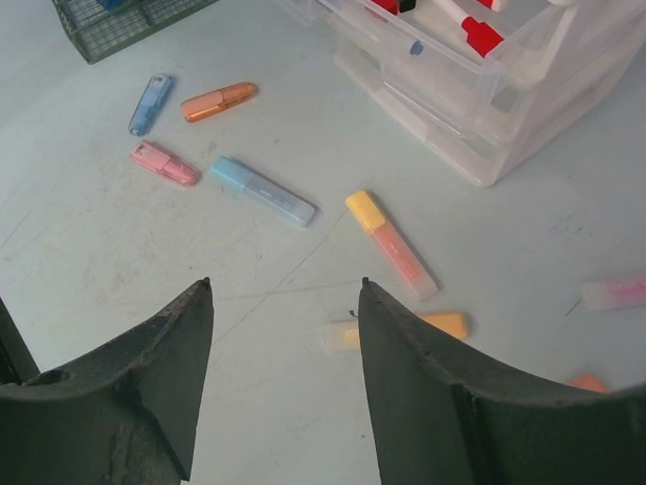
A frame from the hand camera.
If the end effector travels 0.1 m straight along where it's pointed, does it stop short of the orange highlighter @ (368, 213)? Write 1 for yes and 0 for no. 1
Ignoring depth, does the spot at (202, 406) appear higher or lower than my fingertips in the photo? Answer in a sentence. In the photo, the spot at (202, 406) appears lower than the fingertips.
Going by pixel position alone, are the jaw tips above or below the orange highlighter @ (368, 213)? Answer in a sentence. The jaw tips appear below the orange highlighter @ (368, 213) in the camera image.
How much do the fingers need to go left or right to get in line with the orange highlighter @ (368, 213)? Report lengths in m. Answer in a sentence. For the fingers to line up with the orange highlighter @ (368, 213), the hand should shift 0.073 m to the right.
